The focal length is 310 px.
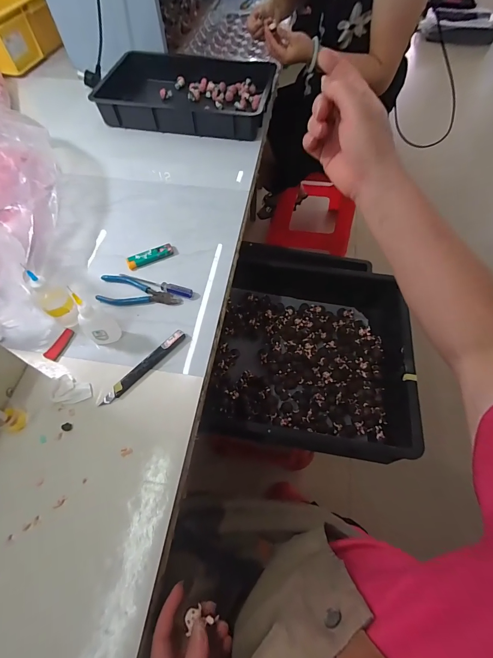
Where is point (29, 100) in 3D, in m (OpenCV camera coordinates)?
(-0.596, -0.629, 0.846)

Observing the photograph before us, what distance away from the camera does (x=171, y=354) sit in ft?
1.447

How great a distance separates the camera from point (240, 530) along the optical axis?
44.8cm

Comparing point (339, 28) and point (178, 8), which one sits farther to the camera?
point (178, 8)

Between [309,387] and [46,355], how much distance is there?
50.6 cm

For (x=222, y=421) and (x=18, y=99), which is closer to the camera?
(x=222, y=421)

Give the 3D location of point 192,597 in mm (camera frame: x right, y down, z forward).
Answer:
(-64, 317, 363)

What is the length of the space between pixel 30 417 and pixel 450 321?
49.9 cm

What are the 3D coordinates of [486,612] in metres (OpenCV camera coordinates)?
(0.130, 0.153, 0.166)

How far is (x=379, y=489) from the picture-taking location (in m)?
1.009

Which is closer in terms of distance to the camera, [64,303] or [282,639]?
[282,639]

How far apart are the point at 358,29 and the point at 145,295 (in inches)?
34.80

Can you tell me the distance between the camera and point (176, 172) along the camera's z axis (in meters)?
1.130

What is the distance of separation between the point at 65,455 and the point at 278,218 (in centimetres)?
120.6

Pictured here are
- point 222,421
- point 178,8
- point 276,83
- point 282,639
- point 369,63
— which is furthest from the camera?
point 178,8

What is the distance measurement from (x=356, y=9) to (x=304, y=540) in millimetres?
1107

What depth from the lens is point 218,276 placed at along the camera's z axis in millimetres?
503

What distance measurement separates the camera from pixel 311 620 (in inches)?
8.88

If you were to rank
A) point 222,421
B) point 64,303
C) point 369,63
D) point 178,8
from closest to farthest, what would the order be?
1. point 64,303
2. point 222,421
3. point 369,63
4. point 178,8

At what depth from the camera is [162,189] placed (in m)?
0.624

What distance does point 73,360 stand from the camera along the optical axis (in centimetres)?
43.2

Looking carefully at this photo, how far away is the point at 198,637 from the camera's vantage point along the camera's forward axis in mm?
279

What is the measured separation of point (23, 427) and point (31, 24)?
1076 mm
